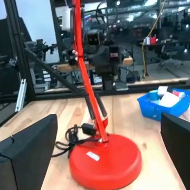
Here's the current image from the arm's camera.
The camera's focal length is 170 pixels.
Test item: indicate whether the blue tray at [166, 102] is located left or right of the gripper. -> right
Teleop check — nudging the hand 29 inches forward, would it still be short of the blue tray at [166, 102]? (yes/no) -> no
